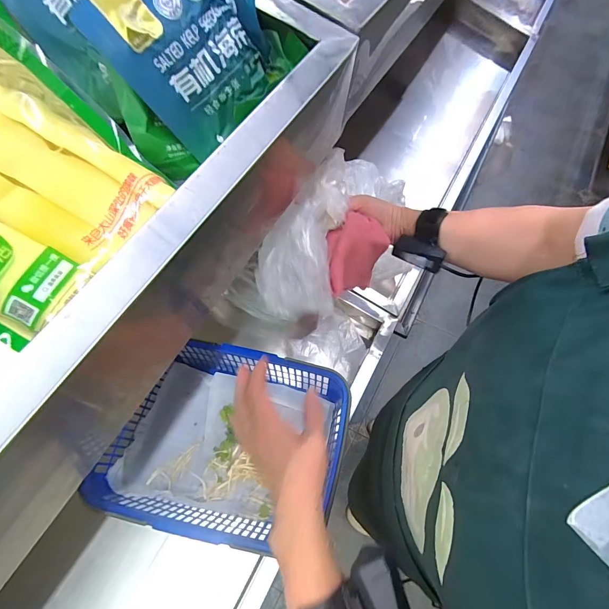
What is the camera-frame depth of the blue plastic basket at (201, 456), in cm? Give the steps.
Edges: (99, 459), (329, 517)
Real size across the view ≈ 37.6 cm
Size in the image = √((329 − 99)² + (517 − 459)²) = 237 px
Focal length ≈ 320 px
Depth = focal length × real size ÷ size in the image = 320 × 37.6 ÷ 237 = 50.8 cm
